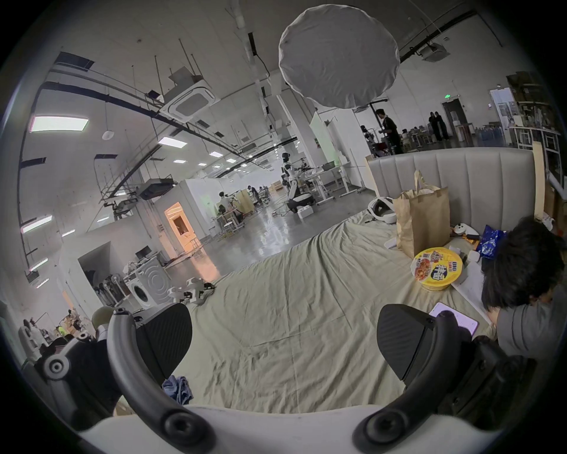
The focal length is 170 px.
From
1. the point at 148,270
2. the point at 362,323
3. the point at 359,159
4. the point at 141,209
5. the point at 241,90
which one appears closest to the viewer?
the point at 362,323

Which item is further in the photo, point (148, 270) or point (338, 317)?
point (148, 270)

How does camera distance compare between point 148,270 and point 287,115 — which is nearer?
point 148,270

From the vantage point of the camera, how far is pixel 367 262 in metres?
0.690

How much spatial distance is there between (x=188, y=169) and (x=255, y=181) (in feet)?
11.085

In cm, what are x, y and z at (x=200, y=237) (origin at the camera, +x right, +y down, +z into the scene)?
(-374.5, 45.3, 700.5)

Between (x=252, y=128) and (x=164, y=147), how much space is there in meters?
4.111

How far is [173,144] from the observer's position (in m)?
3.890

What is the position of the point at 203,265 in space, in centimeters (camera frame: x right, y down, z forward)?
(-210.3, 98.7, 400.3)

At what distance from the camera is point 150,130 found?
412.2cm

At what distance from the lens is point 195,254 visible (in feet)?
18.884

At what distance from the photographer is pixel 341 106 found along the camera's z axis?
41.15 inches

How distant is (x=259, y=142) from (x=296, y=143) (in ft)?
5.719

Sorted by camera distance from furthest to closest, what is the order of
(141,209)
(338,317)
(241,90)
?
1. (141,209)
2. (241,90)
3. (338,317)

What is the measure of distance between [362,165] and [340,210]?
3.439 ft

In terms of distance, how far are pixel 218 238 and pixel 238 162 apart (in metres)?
3.639

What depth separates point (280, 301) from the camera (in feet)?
2.398

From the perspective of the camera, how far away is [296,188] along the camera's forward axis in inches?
173.70

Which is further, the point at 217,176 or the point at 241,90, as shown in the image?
the point at 217,176

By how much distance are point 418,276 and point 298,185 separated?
14.093 feet

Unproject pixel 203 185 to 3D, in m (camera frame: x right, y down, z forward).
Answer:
(-3.754, -1.956, 7.179)

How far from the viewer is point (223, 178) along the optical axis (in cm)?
737.4

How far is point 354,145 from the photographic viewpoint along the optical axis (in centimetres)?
287.4
